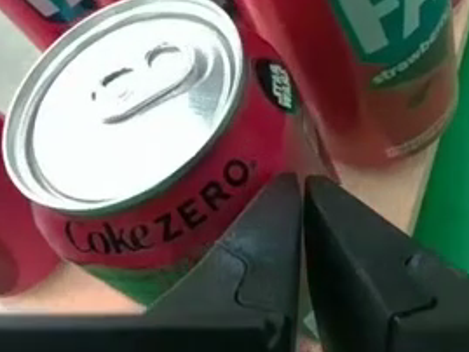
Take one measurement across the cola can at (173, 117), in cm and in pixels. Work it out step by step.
True span ≈ 5.8 cm
Endpoints: (38, 220), (269, 46)
Apparent span = sqrt((269 - 38)^2 + (220 - 46)^2) = 289 px
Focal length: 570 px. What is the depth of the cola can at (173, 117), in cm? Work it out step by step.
Distance from the camera = focal length * true span / apparent span = 570 * 5.8 / 289 = 11.4 cm
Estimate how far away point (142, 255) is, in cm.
10.6
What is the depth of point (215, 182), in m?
0.104
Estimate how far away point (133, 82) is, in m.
0.117
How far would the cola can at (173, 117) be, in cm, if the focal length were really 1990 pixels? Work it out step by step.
Distance from the camera = focal length * true span / apparent span = 1990 * 5.8 / 289 = 39.9 cm
